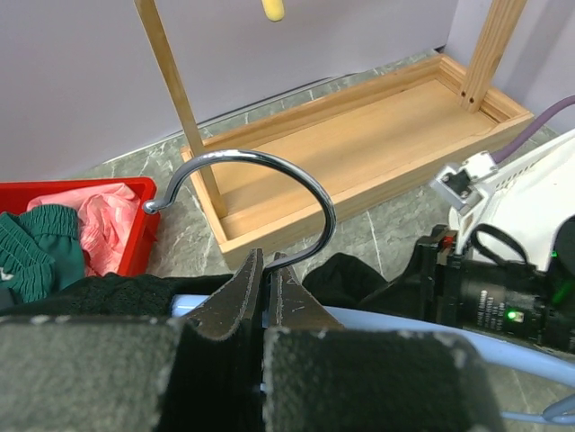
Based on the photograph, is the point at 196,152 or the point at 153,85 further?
the point at 153,85

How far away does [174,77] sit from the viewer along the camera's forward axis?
0.374 metres

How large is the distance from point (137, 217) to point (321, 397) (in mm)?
511

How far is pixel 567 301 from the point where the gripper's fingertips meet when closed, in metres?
0.199

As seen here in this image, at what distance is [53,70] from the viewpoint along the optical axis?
1.786 ft

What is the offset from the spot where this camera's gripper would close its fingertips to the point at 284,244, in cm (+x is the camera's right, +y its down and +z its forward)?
(0.3, 2.1, 38.0)

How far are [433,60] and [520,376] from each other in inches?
23.30

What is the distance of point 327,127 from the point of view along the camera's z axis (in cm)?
67.9

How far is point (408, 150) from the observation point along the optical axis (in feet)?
2.050

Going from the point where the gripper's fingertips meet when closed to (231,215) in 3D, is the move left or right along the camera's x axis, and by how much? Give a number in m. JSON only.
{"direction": "left", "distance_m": 0.083}

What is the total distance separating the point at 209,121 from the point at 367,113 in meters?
0.326

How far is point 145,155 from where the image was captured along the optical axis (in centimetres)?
68.7

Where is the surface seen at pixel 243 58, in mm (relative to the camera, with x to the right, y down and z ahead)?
(-84, -312, 683)

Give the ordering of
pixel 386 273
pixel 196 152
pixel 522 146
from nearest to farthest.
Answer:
pixel 196 152
pixel 386 273
pixel 522 146

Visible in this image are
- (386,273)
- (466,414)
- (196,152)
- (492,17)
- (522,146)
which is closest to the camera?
(466,414)

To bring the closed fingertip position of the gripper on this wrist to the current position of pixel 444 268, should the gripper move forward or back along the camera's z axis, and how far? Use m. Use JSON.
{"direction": "forward", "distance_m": 0.122}

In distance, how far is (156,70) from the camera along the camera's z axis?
2.028 ft

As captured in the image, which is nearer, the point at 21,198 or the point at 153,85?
the point at 21,198

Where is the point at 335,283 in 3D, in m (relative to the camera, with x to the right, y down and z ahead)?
(0.061, 0.080, 0.438)

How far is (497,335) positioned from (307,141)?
0.470 meters

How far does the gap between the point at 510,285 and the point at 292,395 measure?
0.928 ft

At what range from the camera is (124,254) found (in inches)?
18.12

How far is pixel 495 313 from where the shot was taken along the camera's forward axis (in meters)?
0.260

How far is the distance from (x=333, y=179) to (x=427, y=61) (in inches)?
13.53

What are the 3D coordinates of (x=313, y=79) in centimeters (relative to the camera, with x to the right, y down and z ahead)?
(6.0, -30.9, 78.4)

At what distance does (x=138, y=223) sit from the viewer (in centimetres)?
48.8

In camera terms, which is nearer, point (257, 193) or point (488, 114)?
point (257, 193)
